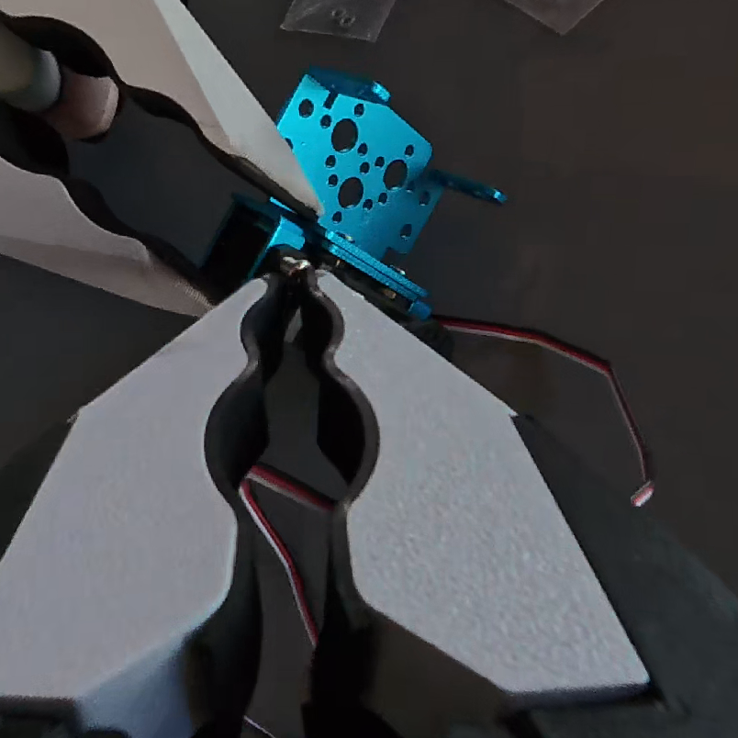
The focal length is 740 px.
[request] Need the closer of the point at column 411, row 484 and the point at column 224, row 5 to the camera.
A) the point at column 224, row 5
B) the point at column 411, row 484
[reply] B
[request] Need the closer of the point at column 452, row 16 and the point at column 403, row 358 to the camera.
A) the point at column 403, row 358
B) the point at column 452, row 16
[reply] A
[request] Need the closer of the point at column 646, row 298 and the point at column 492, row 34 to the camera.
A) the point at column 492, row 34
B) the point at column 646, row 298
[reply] B
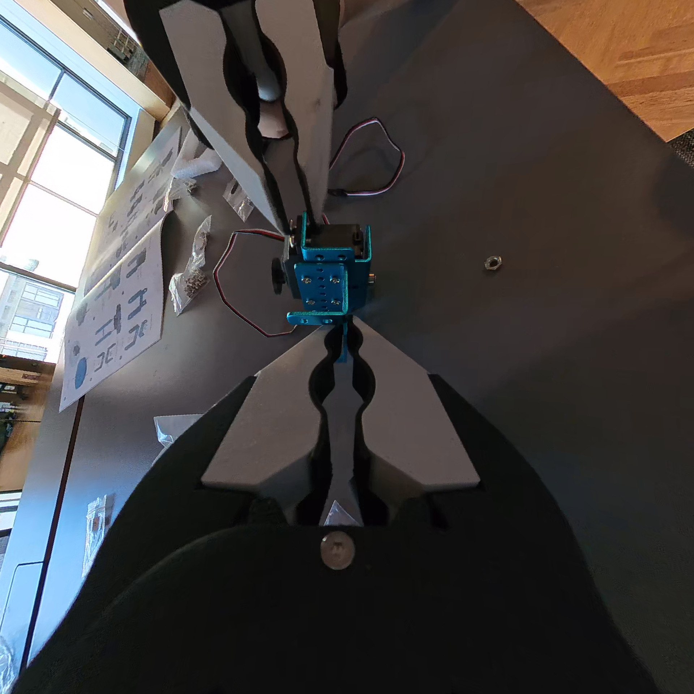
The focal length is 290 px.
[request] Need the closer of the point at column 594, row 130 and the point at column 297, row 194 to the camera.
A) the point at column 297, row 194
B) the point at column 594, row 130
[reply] B
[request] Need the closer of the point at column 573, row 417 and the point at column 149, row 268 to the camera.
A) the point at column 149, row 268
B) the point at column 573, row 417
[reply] B
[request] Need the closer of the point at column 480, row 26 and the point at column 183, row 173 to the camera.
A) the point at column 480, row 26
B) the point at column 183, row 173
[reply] A
